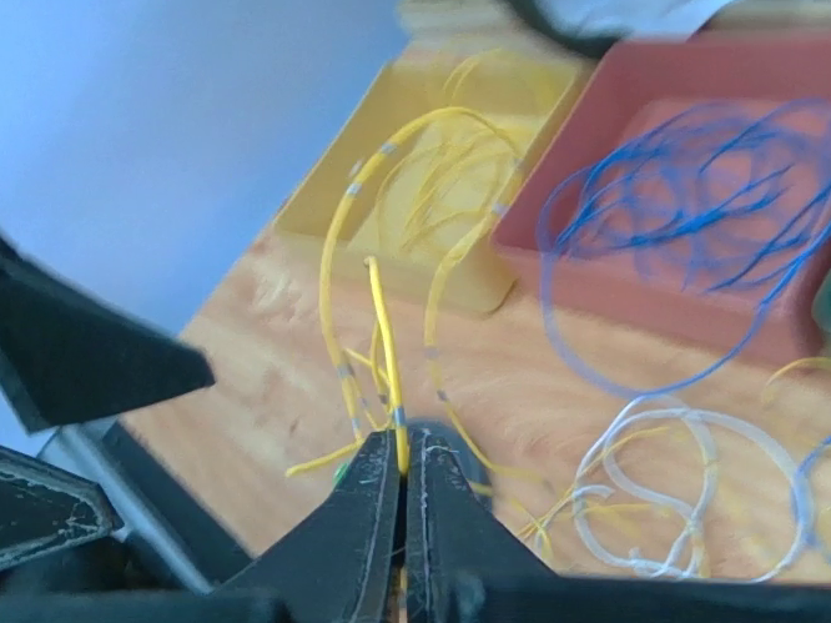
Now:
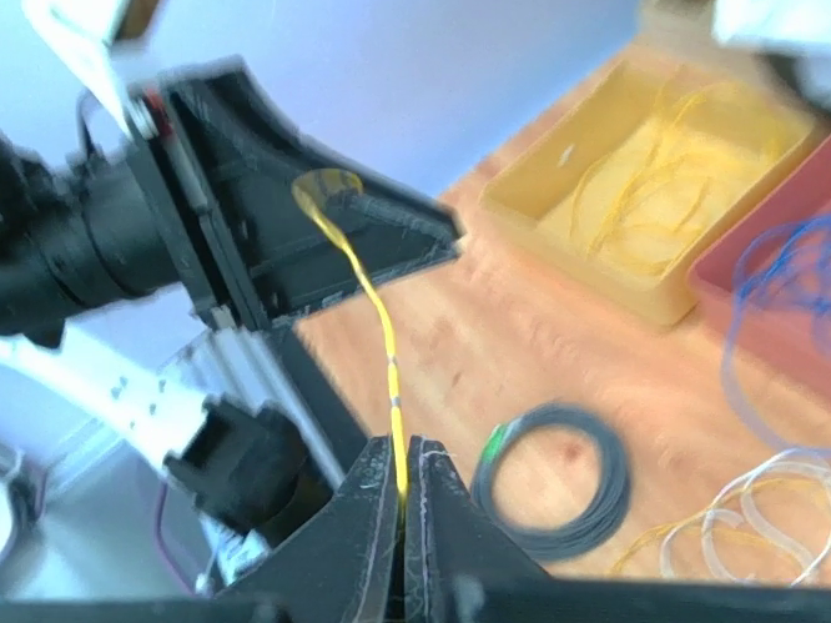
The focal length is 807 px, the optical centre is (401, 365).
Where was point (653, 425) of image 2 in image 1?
[500, 415]
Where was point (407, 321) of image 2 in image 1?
[234, 383]
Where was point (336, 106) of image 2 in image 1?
[111, 181]
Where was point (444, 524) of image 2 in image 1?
on the gripper
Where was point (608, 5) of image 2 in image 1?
[375, 22]
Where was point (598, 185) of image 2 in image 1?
[398, 191]
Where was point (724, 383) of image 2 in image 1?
[556, 348]
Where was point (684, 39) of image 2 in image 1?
[448, 29]
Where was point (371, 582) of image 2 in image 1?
on the gripper
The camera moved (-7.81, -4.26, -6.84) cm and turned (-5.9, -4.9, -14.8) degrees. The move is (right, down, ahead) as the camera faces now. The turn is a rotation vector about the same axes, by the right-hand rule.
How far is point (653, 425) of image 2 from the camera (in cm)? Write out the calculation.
Match in image 1: (500, 415)
Lens distortion: small
Without the rotation = (500, 415) rotated by (5.9, 4.9, 14.8) degrees = (564, 366)
Disparity in x = 564 − 653 = -89 px
Pixels from centre = 564 − 401 = 163 px
Depth = (focal length × move right − pixels from centre × move ahead) ÷ disparity = (807 × (-7.81) − 163 × (-6.84)) ÷ (-89) = (-6302.67 − (-1114.92)) ÷ (-89) = -5187.75 ÷ (-89) = 58.3 cm
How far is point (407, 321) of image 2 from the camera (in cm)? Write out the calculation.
Match in image 1: (234, 383)
Lens distortion: small
Without the rotation = (234, 383) rotated by (5.9, 4.9, 14.8) degrees = (315, 267)
Disparity in x = 315 − 407 = -92 px
Pixels from centre = 315 − 401 = -86 px
Depth = (focal length × move right − pixels from centre × move ahead) ÷ disparity = (807 × (-7.81) − (-86) × (-6.84)) ÷ (-92) = (-6302.67 − 588.24) ÷ (-92) = -6890.91 ÷ (-92) = 74.9 cm
